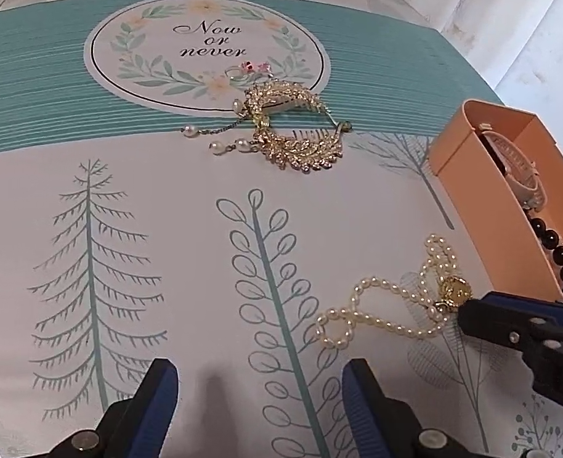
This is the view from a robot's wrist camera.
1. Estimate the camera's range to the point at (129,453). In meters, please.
0.07 m.
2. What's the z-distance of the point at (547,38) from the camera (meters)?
0.37 m.
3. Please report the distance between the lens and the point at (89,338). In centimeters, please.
14 cm.
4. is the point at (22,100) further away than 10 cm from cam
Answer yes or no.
Yes.
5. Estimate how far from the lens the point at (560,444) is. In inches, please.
7 in.
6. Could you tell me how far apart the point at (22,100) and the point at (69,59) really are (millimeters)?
55 mm.
